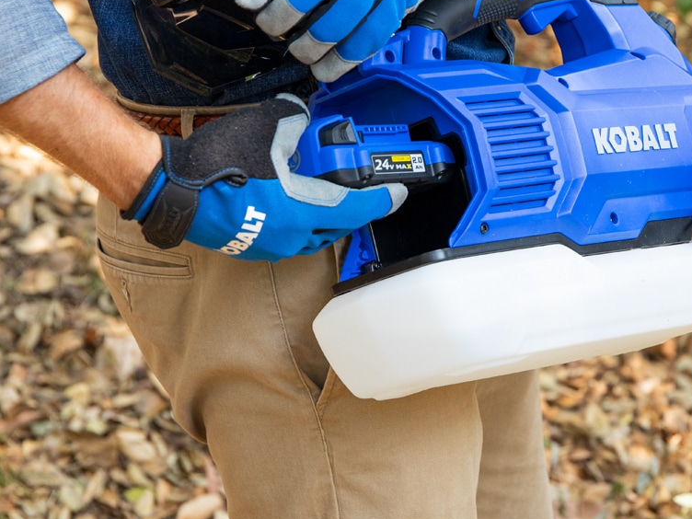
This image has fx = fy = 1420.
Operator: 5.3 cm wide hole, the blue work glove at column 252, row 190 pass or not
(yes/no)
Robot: No
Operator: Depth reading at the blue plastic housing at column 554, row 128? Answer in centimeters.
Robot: The blue plastic housing at column 554, row 128 sits about 102.0 cm away.
